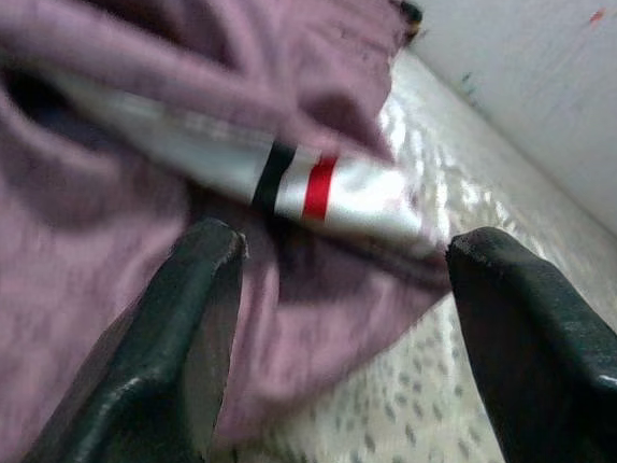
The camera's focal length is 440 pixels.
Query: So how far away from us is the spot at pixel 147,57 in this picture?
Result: 12.2 cm
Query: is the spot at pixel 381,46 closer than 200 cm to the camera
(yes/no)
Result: yes
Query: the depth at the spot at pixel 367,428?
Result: 19.5 cm
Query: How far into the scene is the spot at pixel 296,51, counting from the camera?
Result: 15.0 cm
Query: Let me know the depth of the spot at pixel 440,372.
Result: 25.7 cm
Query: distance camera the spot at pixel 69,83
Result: 12.2 cm
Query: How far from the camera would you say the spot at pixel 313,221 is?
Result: 14.5 cm
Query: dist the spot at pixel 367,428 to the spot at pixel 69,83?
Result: 17.2 cm
